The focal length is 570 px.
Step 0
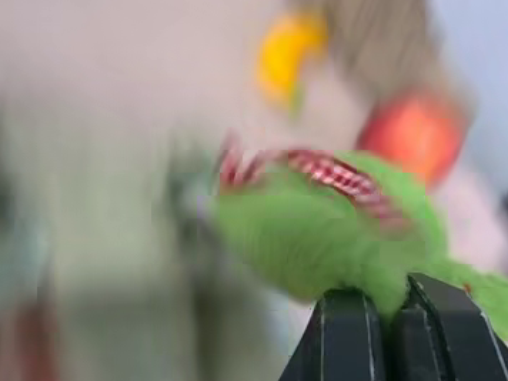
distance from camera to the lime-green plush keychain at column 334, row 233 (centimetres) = 10
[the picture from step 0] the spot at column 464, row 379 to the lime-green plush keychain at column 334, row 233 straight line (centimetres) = 4
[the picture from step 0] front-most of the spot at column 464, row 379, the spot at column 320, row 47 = spot at column 464, row 379
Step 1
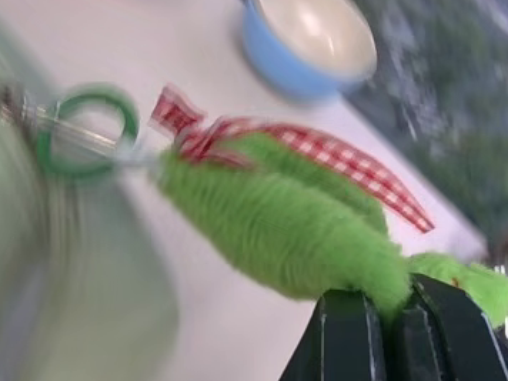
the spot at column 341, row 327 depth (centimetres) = 7
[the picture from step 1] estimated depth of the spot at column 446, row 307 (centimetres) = 8
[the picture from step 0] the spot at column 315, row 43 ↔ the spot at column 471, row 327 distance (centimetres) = 49
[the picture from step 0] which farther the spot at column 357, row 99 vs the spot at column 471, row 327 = spot at column 357, row 99
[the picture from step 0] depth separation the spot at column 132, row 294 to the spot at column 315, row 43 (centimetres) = 35
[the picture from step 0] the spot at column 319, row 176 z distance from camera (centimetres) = 12
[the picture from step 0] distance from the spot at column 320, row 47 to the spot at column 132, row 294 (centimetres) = 41
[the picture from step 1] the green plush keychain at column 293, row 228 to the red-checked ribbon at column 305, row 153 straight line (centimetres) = 3
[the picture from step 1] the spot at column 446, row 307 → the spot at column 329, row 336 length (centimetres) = 2
